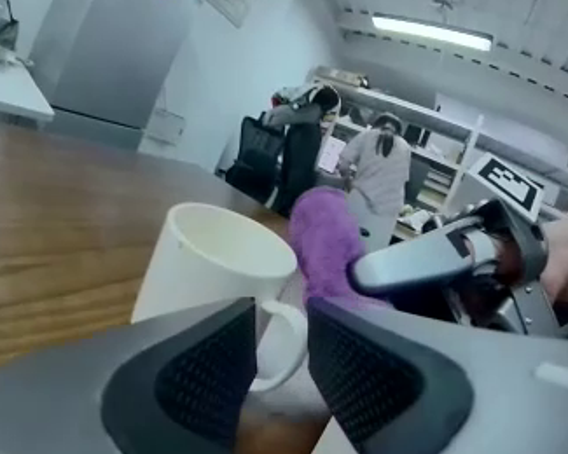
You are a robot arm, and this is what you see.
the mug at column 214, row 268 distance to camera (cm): 12.0
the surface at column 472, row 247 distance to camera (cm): 15.7
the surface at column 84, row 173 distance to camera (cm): 33.0
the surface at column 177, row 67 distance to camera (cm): 146.9
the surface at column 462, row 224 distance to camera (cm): 16.3
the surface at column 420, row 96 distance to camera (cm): 337.3
